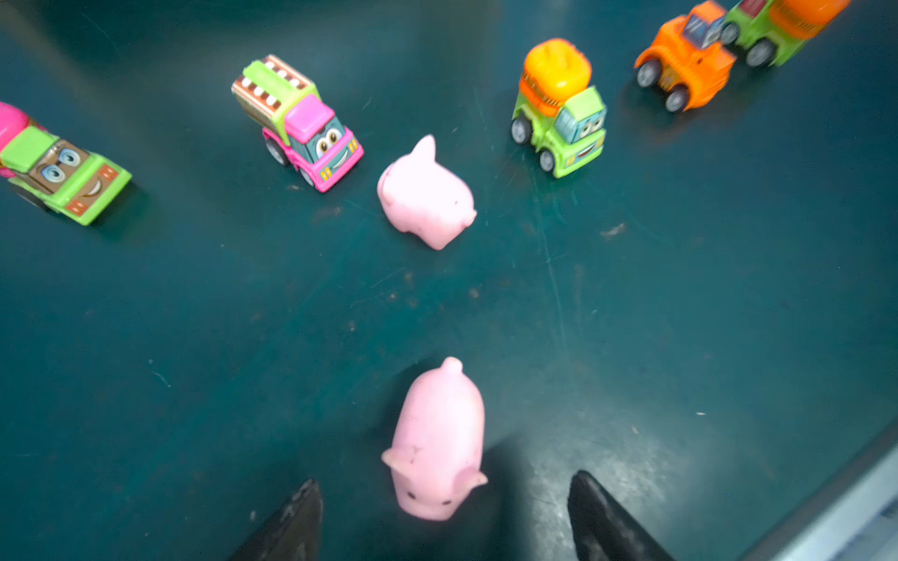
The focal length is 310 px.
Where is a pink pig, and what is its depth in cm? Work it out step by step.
Pixel: (431, 458)
Opposite edges: (393, 441), (483, 437)
Size in the image = √((483 - 393)² + (441 - 437)²) = 90 px
Real size ≈ 2.9 cm
Distance = focal length · real size / size in the image = 310 · 2.9 / 90 = 10.0 cm
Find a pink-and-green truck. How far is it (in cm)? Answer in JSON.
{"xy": [310, 143], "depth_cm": 13.4}
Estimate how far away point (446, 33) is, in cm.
19.9
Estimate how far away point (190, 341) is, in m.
0.131
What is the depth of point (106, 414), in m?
0.121
